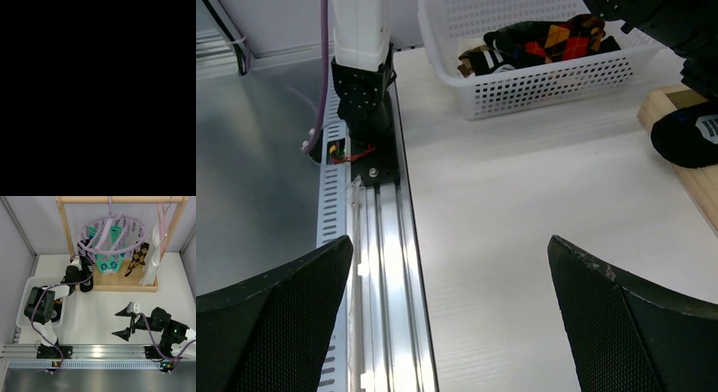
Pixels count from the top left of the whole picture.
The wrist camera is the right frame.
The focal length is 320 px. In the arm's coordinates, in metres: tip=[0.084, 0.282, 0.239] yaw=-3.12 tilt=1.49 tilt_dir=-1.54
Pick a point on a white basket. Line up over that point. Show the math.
White basket: at (555, 86)
Where the gripper would land: (465, 342)
Gap right in the picture ~ 0.140 m
Gap up in the picture ~ 0.335 m
Picture right, in the arm's axes = (cos(yaw), sin(yaw)) = (cos(-3.12), sin(-3.12)) = (-1.000, -0.022)
Picture up, in the arm's axes = (-sin(yaw), cos(yaw)) = (0.022, -1.000)
Move = gap right * picture right + gap up * picture up = 0.140 * (-1.000, -0.022) + 0.335 * (0.022, -1.000) = (-0.133, -0.338) m
Goal = tip + move = (0.084, 0.282) + (-0.133, -0.338) = (-0.049, -0.056) m
Distance to move = sqrt((-0.133)**2 + (-0.338)**2) = 0.363 m
Already lined up (within 0.02 m)? 0.363 >= 0.02, so no
